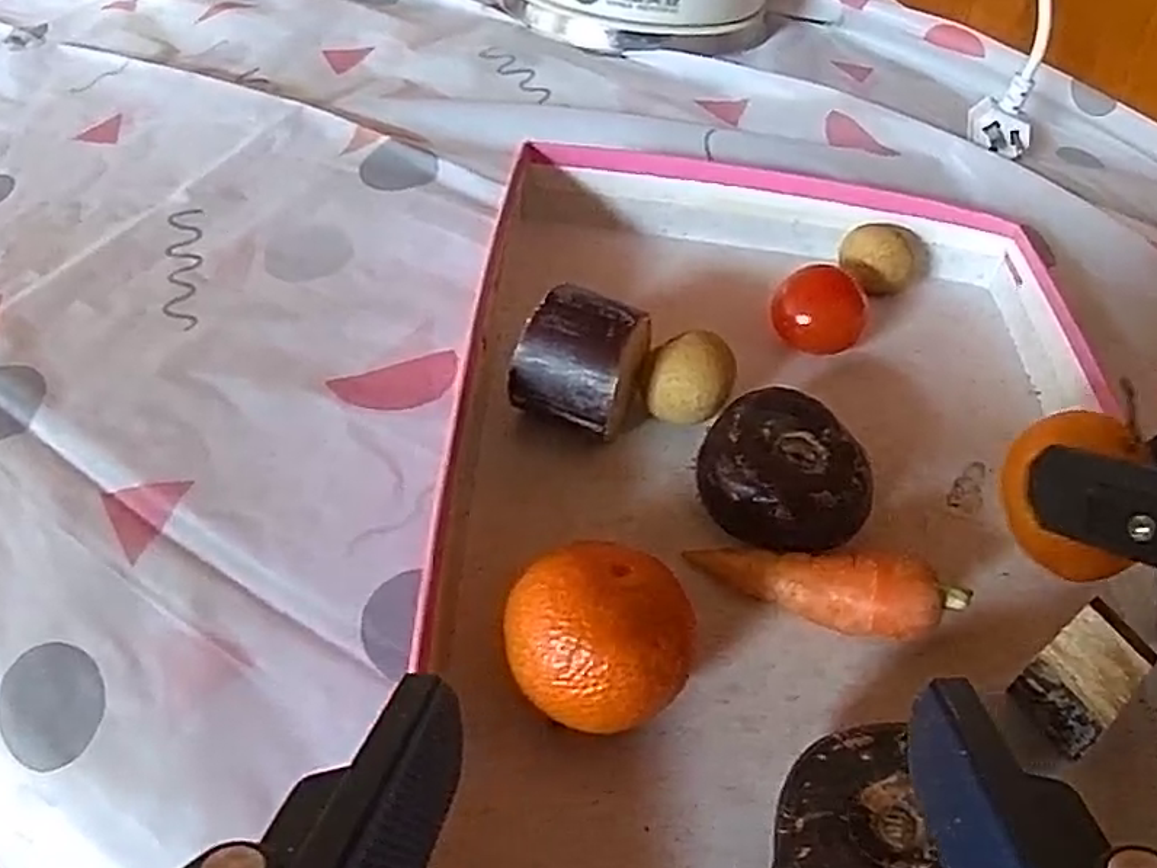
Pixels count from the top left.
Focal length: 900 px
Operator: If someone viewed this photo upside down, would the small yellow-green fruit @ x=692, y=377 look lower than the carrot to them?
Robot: yes
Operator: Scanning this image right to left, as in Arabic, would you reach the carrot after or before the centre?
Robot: before
